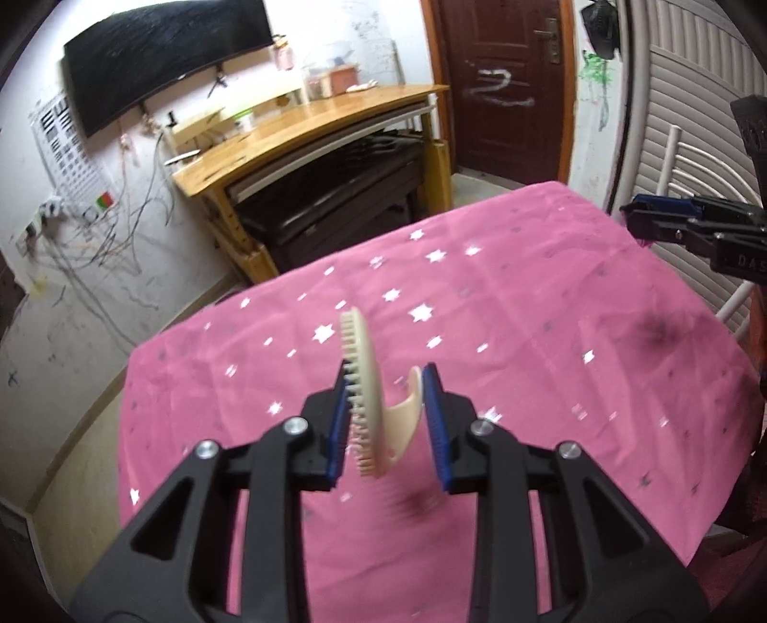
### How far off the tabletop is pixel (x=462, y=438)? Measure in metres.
It's 0.090m up.

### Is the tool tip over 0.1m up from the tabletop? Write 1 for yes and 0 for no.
0

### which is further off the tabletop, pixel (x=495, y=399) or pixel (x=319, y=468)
Pixel (x=319, y=468) is higher.

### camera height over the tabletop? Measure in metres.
It's 0.175m up.

